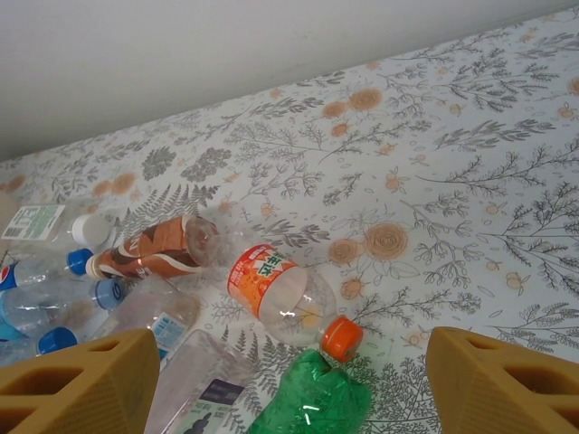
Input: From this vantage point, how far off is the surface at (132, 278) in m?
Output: 0.380
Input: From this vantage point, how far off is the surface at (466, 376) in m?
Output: 0.075
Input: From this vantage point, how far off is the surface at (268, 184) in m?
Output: 0.422
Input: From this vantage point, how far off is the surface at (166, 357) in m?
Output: 0.339
